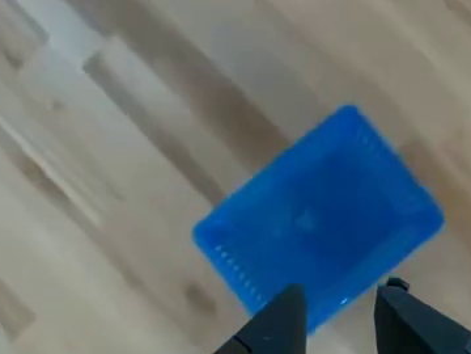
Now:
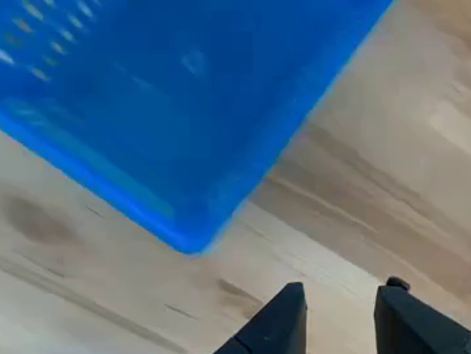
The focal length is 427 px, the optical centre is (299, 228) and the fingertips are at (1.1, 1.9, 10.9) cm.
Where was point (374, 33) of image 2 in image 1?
[428, 245]
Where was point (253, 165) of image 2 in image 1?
[336, 295]
